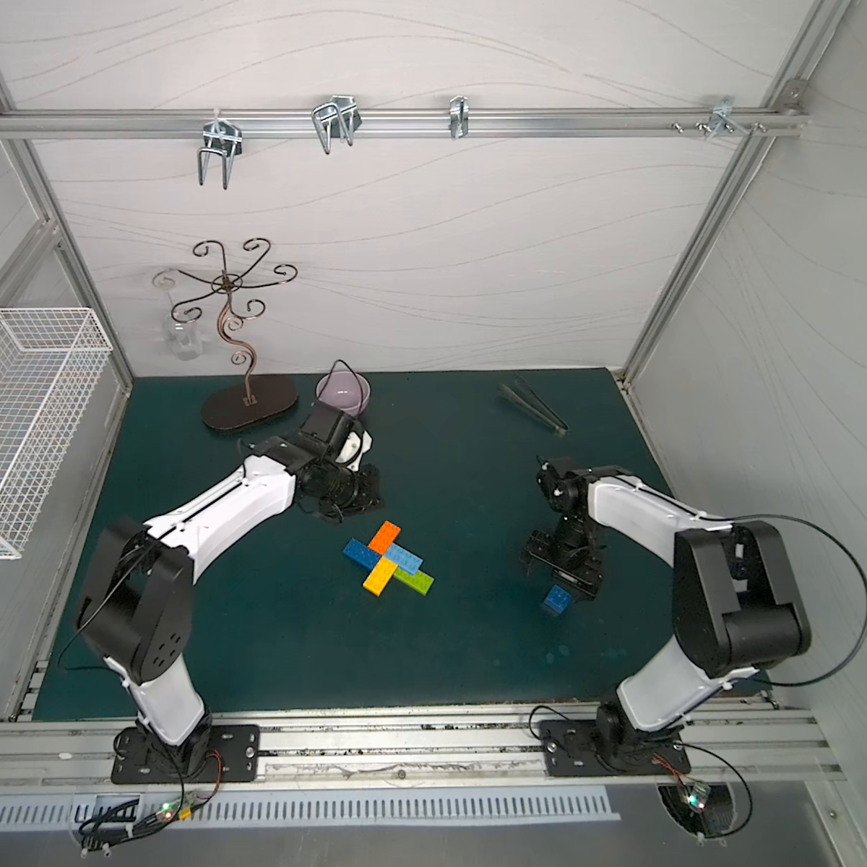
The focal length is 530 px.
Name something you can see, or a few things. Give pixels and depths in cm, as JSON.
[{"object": "lime green lego brick", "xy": [422, 583], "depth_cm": 91.0}, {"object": "dark blue lego brick", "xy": [355, 549], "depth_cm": 94.4}, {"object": "brown metal jewelry stand", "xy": [231, 411], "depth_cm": 114.3}, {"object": "aluminium base rail", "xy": [509, 748], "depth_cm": 77.1}, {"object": "black tongs", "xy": [546, 415], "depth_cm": 115.4}, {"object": "white wire basket", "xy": [21, 387], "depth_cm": 77.7}]
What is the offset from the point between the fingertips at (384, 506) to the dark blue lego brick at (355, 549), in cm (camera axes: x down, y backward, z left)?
8.8, -7.9, 4.8
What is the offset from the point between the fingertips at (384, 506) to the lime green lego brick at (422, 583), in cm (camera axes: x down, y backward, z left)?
13.9, -4.6, -6.8
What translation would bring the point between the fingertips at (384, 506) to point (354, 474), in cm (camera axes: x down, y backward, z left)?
-6.0, 7.1, 4.8
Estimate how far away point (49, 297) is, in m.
0.97
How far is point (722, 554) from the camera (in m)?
0.49
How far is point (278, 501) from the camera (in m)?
0.61
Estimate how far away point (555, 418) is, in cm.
114.6
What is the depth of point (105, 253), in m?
1.00
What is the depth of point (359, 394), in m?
1.14
